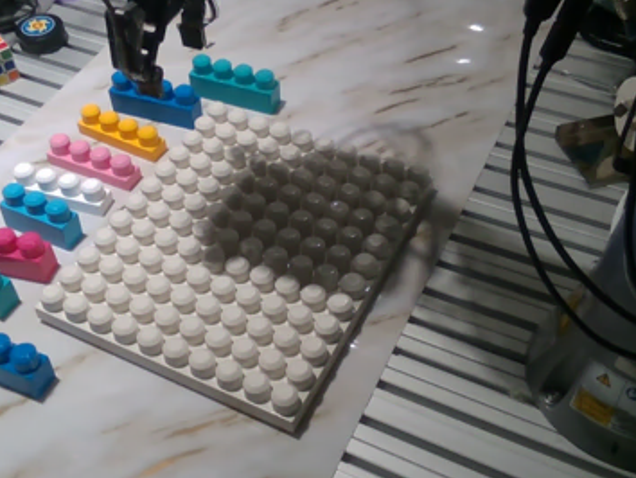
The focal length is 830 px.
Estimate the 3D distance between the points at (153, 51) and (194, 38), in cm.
9.5
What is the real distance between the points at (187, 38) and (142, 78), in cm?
10.1
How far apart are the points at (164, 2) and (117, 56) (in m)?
0.064
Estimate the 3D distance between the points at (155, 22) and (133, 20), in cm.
4.2
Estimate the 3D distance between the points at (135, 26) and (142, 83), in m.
0.070
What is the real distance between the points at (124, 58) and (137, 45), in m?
0.025
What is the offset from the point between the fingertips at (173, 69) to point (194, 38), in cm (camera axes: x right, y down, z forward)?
2.0, -3.5, 1.8
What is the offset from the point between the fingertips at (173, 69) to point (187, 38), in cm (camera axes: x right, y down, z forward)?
1.2, -3.6, 2.3
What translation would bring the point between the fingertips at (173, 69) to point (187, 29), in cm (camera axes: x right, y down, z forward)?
1.3, -4.3, 1.4
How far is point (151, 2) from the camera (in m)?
0.738
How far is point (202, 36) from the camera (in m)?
0.842
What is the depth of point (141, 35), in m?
0.759
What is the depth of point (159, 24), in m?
0.751
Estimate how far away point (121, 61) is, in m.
0.751
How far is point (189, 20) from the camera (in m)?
0.834
